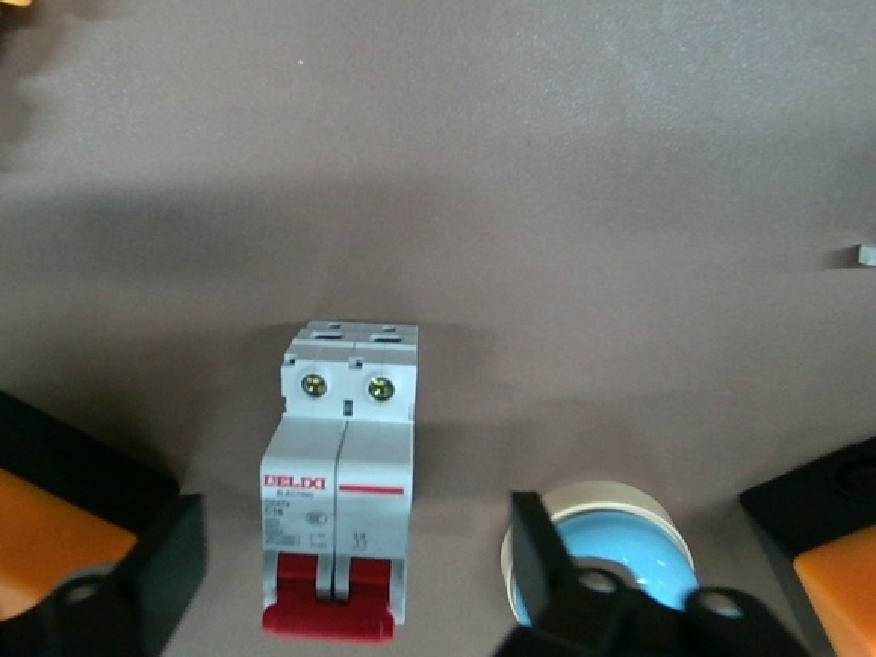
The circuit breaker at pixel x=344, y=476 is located 3.5 cm from the end effector's fingertips.
